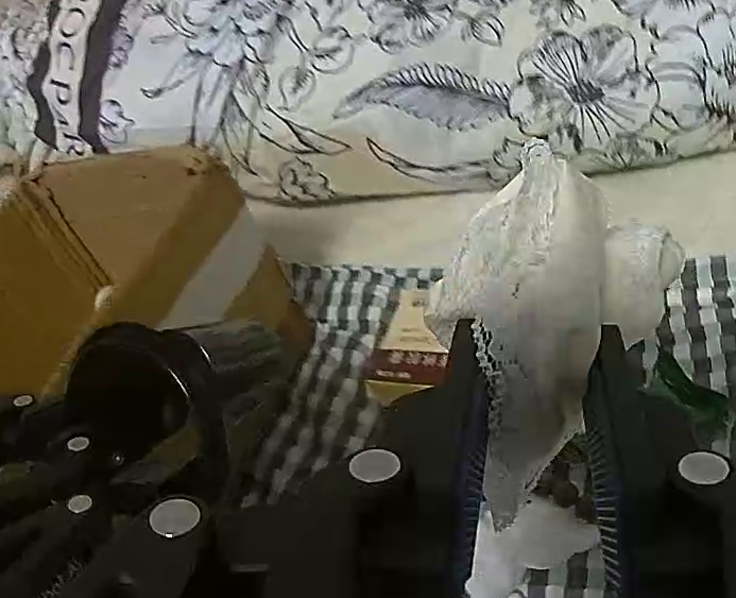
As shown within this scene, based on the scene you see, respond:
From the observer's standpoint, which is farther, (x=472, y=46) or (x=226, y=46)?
(x=226, y=46)

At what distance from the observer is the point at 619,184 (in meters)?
0.445

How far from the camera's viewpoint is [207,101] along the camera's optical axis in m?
0.522

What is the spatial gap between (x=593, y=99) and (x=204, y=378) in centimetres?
34.3

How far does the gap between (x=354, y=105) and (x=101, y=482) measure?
1.212 feet

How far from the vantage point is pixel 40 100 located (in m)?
0.626

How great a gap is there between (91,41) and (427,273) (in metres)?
0.403

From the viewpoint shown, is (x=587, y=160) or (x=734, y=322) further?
(x=587, y=160)

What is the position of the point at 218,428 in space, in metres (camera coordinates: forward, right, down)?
(0.178, -0.042, 0.036)

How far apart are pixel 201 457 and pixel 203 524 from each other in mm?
104

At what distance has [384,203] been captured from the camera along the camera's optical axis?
53.6 centimetres

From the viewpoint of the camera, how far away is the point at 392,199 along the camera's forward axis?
534 mm

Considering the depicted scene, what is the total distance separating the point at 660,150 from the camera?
41.7 cm

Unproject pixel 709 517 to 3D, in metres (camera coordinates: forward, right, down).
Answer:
(0.069, 0.039, 0.028)

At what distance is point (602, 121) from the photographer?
1.352 ft

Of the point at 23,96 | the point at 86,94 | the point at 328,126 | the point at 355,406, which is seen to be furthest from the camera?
the point at 23,96

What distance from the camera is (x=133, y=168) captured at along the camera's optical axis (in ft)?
1.347
